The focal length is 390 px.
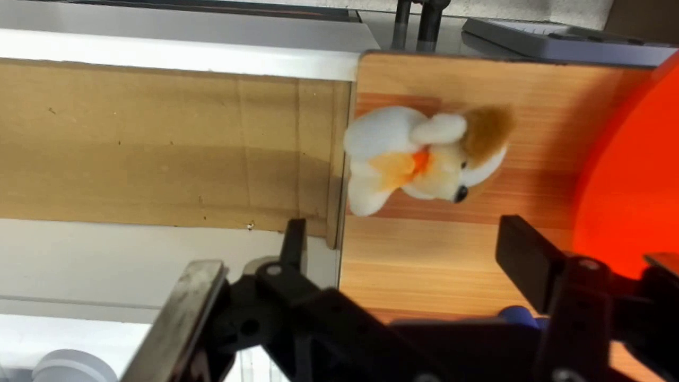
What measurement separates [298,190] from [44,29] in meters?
0.175

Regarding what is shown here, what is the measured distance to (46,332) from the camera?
226 mm

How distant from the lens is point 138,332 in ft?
0.740

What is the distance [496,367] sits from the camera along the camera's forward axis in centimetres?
8.2

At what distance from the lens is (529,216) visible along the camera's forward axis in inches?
7.41

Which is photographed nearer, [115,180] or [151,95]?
[151,95]

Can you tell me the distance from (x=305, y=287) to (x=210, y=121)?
19.5 centimetres

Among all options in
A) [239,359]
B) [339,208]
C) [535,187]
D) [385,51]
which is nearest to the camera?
[385,51]

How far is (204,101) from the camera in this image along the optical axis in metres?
0.259

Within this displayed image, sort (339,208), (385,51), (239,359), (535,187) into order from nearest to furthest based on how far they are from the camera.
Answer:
(385,51) → (535,187) → (239,359) → (339,208)

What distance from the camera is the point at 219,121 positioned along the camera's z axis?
266 mm

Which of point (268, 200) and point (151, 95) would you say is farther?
point (268, 200)

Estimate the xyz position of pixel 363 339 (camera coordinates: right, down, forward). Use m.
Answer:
(0.005, 0.031, 0.081)

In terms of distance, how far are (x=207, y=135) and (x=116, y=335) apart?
0.136m

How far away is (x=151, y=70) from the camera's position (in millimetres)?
248

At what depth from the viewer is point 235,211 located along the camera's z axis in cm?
30.3

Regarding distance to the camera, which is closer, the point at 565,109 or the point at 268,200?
the point at 565,109

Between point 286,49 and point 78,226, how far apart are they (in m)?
0.238

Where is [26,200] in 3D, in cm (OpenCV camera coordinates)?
(-24.0, 0.7, 30.0)

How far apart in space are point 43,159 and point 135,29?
6.88 inches

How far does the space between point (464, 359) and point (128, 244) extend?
0.265 metres

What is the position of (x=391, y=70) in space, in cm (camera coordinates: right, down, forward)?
(2.2, -5.0, 16.0)

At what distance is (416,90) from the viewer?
164 mm
